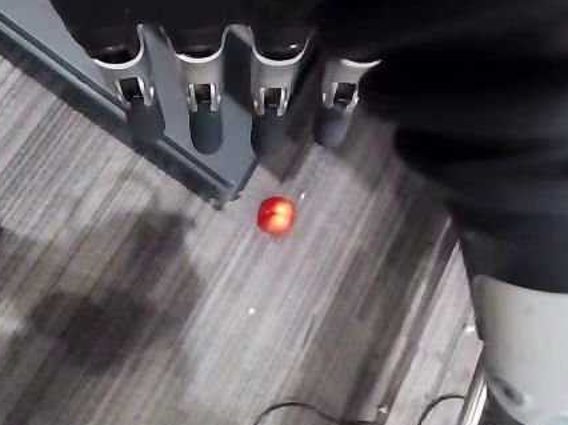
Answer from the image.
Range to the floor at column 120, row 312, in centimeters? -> 56.9
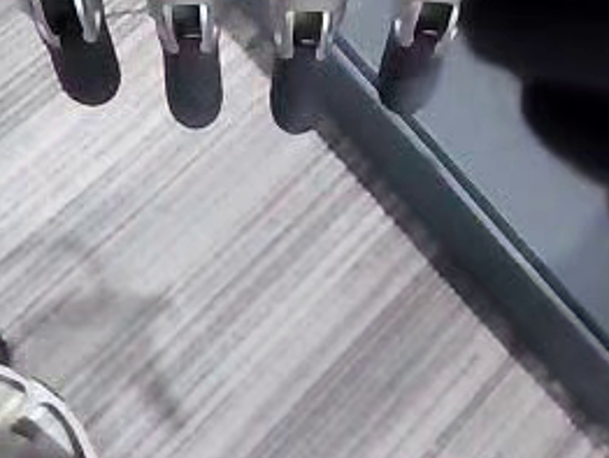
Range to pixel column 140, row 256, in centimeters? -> 60.6
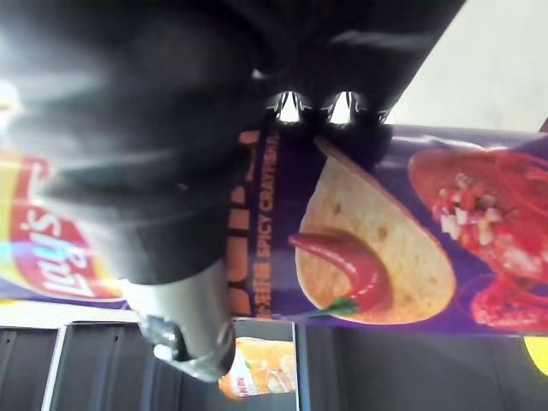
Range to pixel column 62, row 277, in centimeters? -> 7.6
